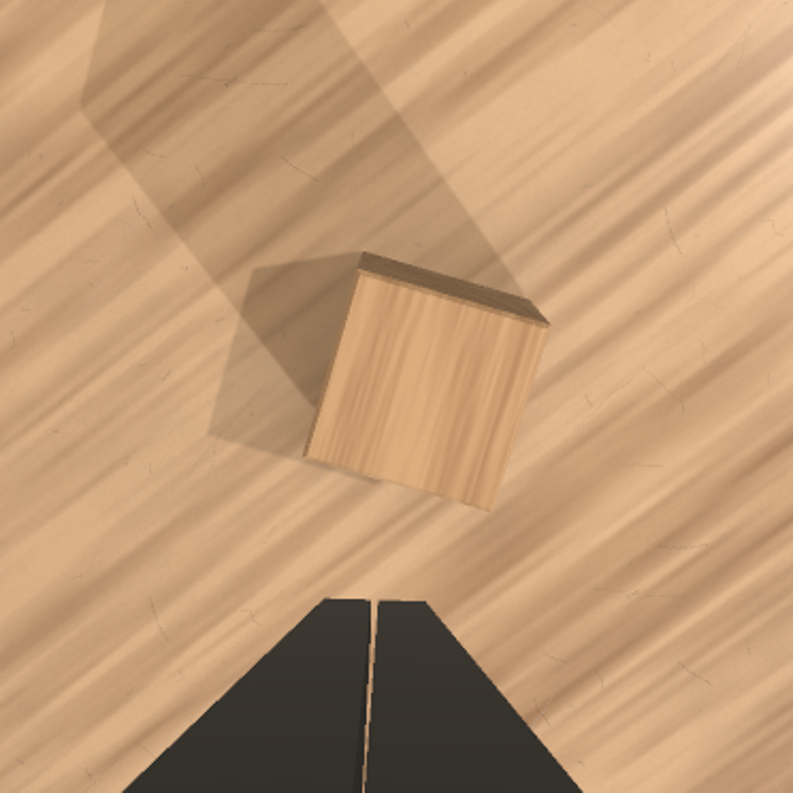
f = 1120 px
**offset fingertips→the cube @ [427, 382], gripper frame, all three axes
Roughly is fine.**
right by 0.01 metres; up by 0.01 metres; forward by 0.10 metres

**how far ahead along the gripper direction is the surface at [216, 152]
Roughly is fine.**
0.14 metres

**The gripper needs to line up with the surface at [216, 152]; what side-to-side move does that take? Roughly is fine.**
left by 0.04 metres

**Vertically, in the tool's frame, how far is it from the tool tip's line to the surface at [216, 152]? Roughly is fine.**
up by 0.05 metres

